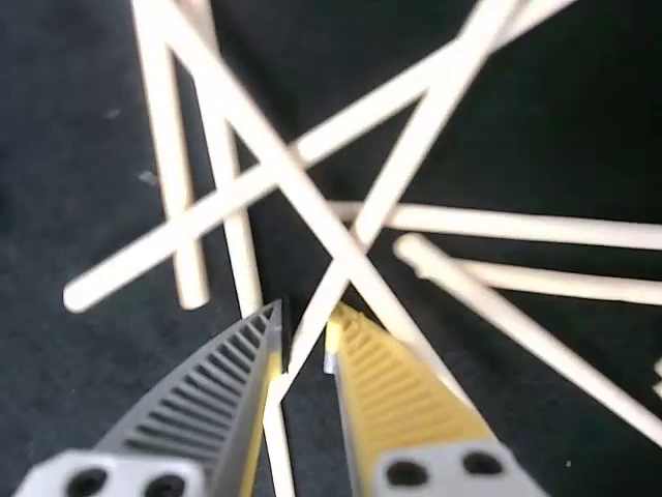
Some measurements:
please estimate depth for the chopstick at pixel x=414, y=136 Depth: 9.9 centimeters.
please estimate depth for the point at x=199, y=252 Depth: 11.4 centimeters.
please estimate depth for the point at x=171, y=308 Depth: 12.2 centimeters.
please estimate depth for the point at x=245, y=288 Depth: 11.5 centimeters.
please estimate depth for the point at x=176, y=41 Depth: 9.3 centimeters.
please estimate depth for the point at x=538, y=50 Depth: 9.4 centimeters.
